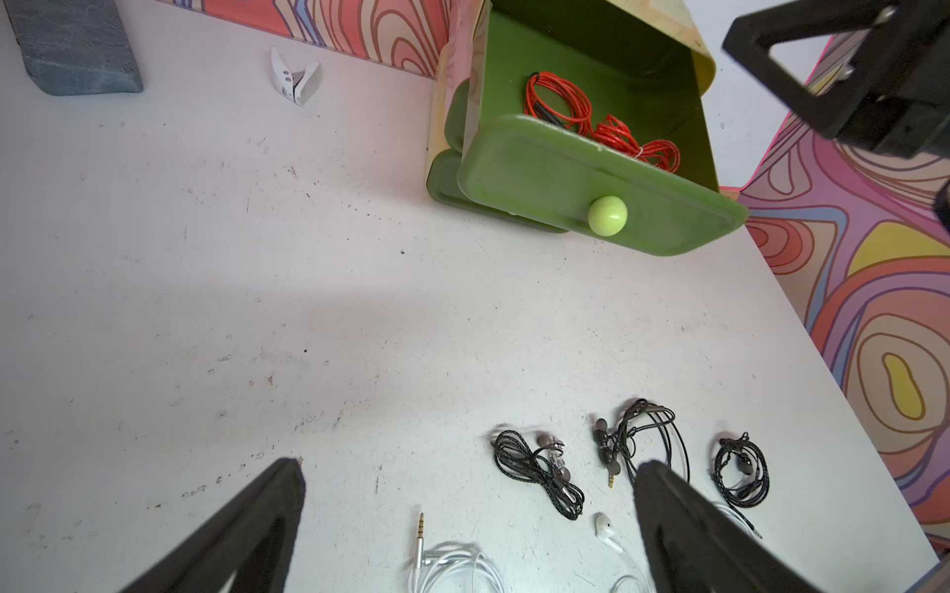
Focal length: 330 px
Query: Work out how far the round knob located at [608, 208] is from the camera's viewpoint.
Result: 20.7 centimetres.
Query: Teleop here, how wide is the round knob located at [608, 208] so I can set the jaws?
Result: 2.4 centimetres.
